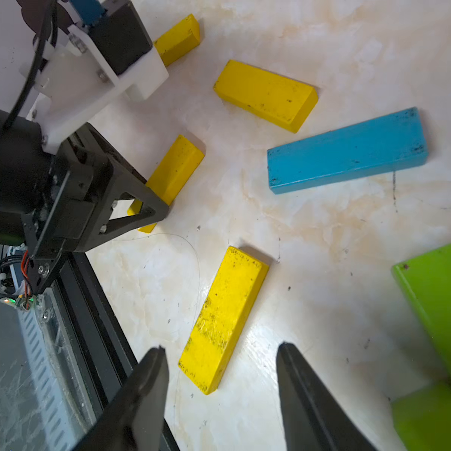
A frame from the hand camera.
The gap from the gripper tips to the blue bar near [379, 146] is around 14 centimeters.
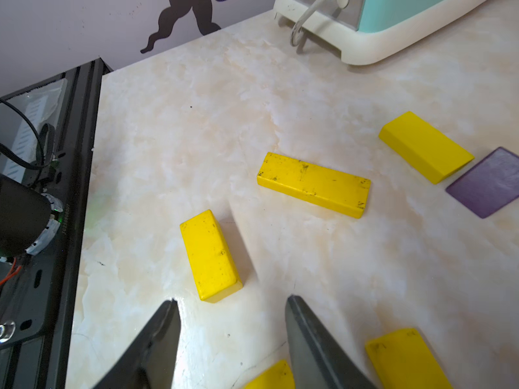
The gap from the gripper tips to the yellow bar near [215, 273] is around 6 centimeters.
